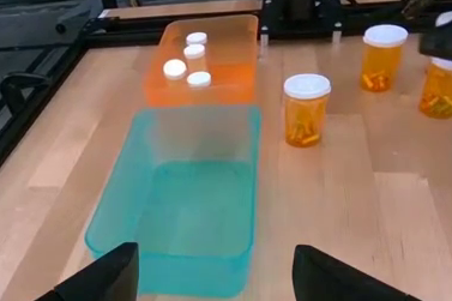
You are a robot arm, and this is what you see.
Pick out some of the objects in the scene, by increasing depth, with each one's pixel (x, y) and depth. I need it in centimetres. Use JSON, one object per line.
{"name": "orange pill bottle", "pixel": [306, 96], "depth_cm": 37.9}
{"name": "white bottle cap", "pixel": [307, 85], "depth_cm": 39.0}
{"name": "teal plastic bin", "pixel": [181, 186], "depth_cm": 41.3}
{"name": "white bottle cap", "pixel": [196, 79], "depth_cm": 43.7}
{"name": "white bottle cap", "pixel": [379, 36], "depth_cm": 44.6}
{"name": "orange pill bottle", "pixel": [383, 53], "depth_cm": 44.7}
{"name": "white bottle cap", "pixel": [174, 68], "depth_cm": 45.4}
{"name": "orange pill bottle", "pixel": [194, 55], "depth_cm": 48.3}
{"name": "white bottle cap", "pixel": [193, 50], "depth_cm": 48.5}
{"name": "white bottle cap", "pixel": [194, 37], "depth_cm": 50.9}
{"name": "orange plastic bin", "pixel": [231, 47], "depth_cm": 52.8}

